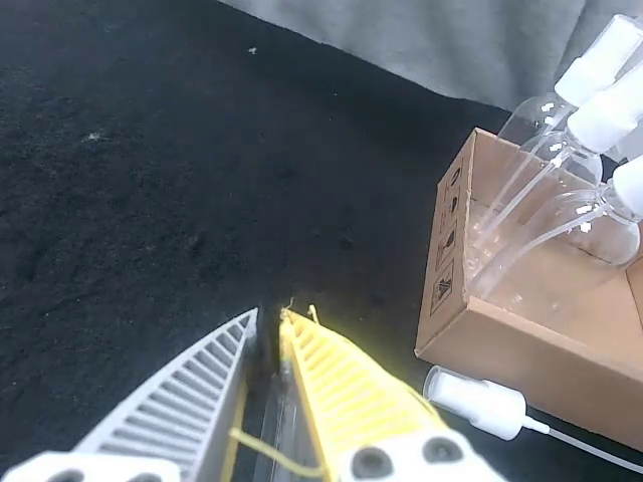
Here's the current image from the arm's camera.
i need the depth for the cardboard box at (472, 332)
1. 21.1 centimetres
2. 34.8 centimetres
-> 1
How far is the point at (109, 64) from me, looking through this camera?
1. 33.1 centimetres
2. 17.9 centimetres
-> 1
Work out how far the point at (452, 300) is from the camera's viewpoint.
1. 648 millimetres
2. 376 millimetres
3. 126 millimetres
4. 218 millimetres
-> 4
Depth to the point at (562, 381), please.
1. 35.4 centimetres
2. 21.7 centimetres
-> 2
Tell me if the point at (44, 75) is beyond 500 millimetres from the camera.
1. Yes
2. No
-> 2
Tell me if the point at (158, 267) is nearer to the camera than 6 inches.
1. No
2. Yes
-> 1
